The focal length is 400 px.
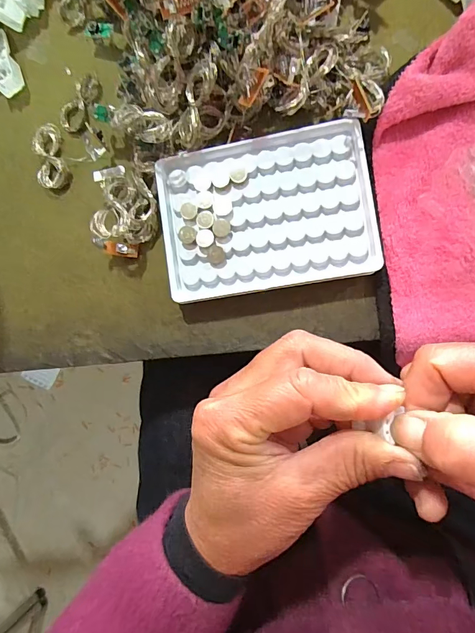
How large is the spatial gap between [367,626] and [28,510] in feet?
3.583

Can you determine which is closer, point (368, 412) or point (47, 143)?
point (368, 412)

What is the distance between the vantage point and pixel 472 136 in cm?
24.1

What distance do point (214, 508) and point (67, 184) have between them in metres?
0.237

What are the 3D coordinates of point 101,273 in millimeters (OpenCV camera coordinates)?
(-95, -30, 278)

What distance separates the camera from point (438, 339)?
23.8 centimetres

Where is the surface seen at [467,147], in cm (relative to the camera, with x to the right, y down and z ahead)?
(13.9, -10.2, 24.1)

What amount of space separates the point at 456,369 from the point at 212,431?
11.0cm

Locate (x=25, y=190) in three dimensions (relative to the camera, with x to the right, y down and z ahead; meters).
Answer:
(-0.153, -0.091, 0.288)

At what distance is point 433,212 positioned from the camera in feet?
0.796

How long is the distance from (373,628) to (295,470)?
0.119m

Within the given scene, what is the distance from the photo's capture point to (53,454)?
106.5 centimetres

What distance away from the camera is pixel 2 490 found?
3.444 feet

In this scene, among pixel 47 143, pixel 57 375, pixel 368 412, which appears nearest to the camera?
pixel 368 412

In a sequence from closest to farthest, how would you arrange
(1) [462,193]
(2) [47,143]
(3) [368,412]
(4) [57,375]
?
(3) [368,412]
(1) [462,193]
(2) [47,143]
(4) [57,375]

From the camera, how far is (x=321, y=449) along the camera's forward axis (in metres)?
0.182

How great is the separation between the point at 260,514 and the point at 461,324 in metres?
0.160

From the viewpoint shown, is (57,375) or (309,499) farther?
(57,375)

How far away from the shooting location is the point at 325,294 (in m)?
0.254

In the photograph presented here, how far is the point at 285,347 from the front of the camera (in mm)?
202

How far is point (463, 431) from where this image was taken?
154 millimetres

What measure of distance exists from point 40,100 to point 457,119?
0.943 ft
